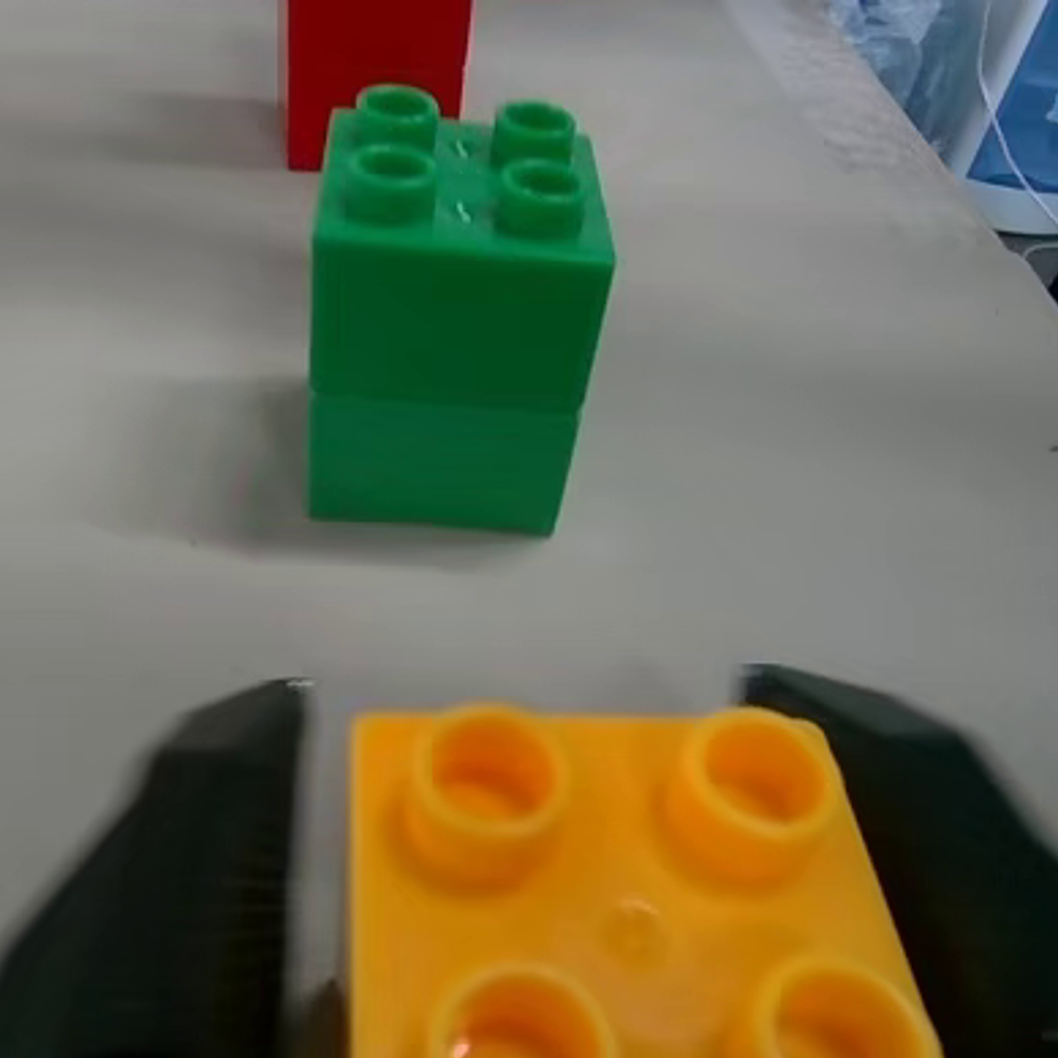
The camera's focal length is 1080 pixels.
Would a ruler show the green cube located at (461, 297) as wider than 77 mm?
nope
